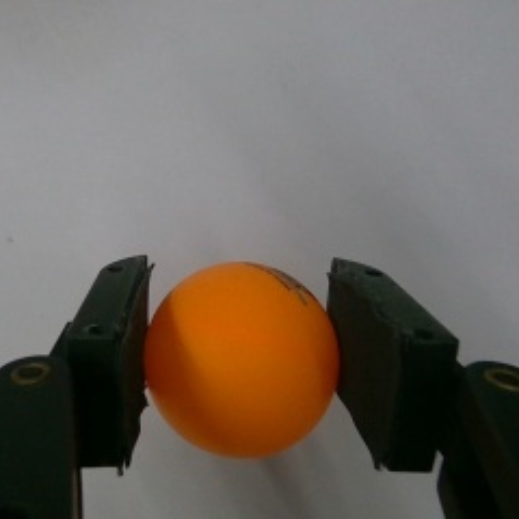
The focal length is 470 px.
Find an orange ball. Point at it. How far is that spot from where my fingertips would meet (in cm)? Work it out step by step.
Where the fingertips would meet: pixel (228, 286), depth ≈ 11.2 cm
Orange ball: pixel (241, 351), depth ≈ 7.5 cm
Ahead = object depth − fingertip depth = 7.5 − 11.2 = -3.7 cm
Right of the fingertips ≈ -0.1 cm
Down from the fingertips ≈ 0.8 cm
Total distance = √(ahead² + right² + down²) = √((-3.7)² + (-0.1)² + 0.8²) = 3.8 cm
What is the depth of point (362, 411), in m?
0.081
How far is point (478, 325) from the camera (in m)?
0.144
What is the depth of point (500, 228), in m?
0.155
